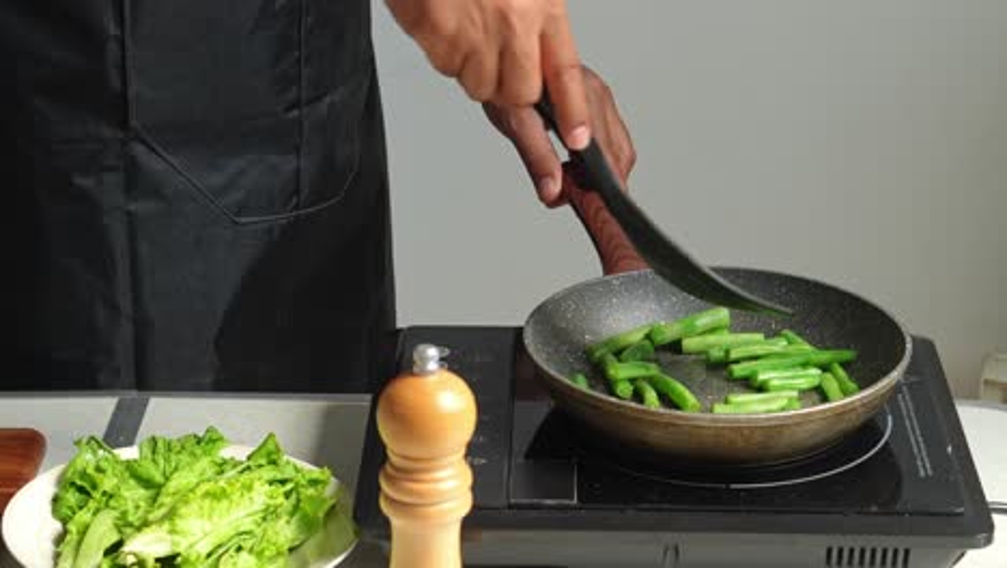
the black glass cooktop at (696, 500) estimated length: 36 centimeters.
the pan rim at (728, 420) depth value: 130 centimeters.
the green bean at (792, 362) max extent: 8 centimeters.
